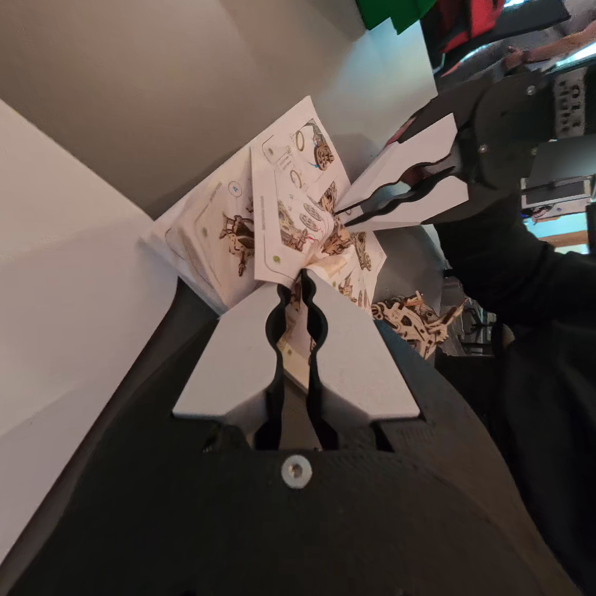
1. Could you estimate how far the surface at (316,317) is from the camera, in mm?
approximately 100 mm
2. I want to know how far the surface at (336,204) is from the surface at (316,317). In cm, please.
approximately 13.4 cm
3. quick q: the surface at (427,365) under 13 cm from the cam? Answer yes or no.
yes
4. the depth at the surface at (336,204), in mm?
approximately 202 mm
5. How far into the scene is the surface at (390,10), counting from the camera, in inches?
approximately 10.1 in
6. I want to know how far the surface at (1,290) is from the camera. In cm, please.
approximately 7.2 cm
